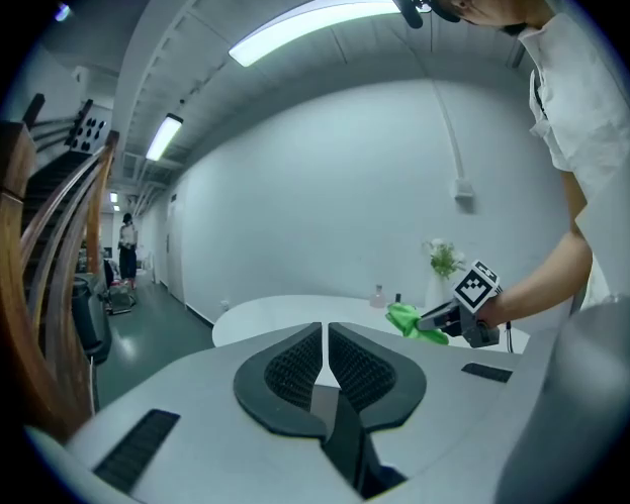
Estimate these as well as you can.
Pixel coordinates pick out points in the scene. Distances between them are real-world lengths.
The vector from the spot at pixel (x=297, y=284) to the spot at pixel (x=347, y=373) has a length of 922 mm.
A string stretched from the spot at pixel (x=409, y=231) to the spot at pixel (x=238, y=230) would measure 1271 mm.
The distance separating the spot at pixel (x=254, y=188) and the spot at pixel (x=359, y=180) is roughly 841 mm.
